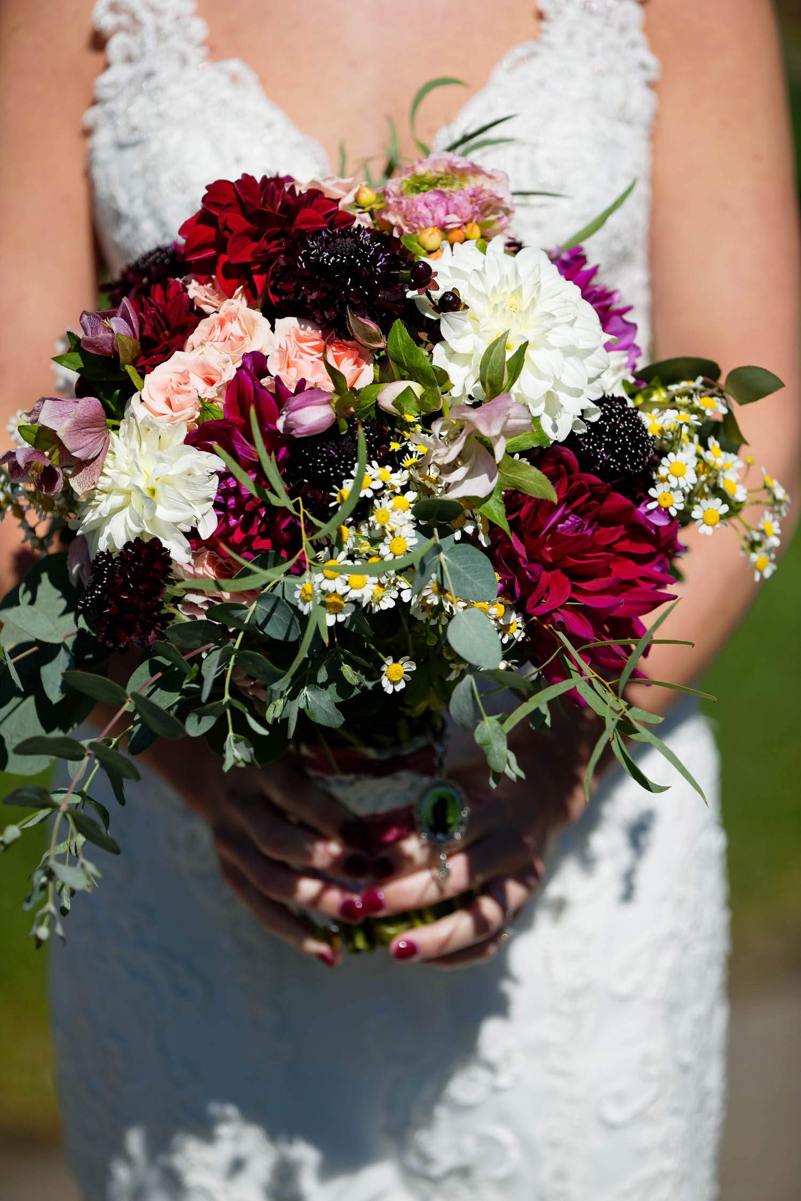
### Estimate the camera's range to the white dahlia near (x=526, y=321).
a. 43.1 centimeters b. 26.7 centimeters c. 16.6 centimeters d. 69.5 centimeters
d

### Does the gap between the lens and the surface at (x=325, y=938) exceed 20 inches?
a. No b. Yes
b

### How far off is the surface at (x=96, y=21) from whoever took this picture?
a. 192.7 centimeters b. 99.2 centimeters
b

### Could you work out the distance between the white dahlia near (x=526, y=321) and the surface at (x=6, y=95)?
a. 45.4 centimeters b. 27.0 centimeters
a

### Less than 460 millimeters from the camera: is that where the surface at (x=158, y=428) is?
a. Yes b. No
b

